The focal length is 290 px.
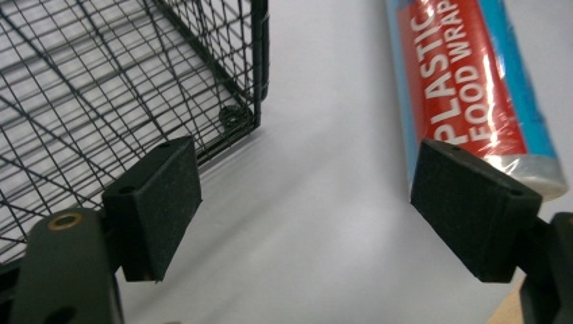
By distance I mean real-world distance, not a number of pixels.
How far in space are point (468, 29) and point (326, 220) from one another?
0.12 m

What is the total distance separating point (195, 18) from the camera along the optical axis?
0.19m

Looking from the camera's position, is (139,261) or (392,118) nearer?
(139,261)

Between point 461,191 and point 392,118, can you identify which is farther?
point 392,118

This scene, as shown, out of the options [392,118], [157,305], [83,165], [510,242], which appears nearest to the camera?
[510,242]

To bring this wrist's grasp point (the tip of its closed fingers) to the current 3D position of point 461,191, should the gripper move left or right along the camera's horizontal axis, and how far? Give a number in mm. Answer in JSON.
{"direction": "right", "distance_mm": 42}

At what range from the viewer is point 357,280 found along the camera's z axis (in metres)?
0.14

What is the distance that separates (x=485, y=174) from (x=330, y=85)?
0.417 feet

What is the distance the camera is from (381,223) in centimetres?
15.6

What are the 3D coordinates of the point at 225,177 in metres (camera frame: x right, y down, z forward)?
(-0.033, 0.008, 0.159)

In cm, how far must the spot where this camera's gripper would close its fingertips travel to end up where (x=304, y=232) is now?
6.0

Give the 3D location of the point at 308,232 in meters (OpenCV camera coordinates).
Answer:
(0.011, 0.036, 0.151)

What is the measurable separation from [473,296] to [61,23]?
0.29 meters

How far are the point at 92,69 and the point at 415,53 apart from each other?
0.607 feet

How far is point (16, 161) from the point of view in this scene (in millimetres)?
151

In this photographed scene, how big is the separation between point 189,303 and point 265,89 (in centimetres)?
10.6

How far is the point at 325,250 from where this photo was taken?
0.15 m

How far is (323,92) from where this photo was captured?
0.18m

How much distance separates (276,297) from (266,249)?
0.02 meters

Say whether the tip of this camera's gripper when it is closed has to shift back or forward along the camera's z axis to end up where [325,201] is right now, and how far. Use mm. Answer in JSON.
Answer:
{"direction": "forward", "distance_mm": 51}

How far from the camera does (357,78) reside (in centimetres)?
18.9

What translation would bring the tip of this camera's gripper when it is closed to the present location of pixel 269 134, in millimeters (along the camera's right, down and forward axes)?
(-15, -12, 63)

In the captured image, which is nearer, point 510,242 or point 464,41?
point 510,242

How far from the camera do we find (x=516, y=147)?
113 millimetres

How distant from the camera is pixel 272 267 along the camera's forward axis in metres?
0.14

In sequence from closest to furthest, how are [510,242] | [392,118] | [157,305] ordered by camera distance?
[510,242], [157,305], [392,118]

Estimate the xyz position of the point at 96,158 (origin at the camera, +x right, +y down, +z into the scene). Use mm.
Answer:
(-101, -2, 155)
